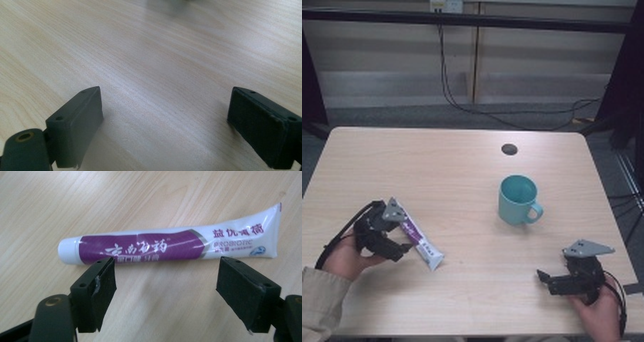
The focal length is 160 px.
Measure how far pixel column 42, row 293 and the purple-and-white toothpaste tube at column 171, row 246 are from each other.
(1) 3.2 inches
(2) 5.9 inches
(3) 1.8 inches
(2)
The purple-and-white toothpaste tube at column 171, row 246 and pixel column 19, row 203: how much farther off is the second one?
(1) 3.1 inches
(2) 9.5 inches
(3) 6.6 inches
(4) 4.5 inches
(1)
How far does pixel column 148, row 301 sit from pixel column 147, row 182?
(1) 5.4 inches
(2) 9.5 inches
(1)
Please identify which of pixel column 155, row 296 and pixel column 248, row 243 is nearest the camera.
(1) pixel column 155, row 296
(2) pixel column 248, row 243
(2)
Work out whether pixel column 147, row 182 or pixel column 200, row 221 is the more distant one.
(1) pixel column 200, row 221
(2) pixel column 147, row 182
(2)
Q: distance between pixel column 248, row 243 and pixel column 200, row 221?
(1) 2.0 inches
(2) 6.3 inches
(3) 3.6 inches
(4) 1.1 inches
(1)
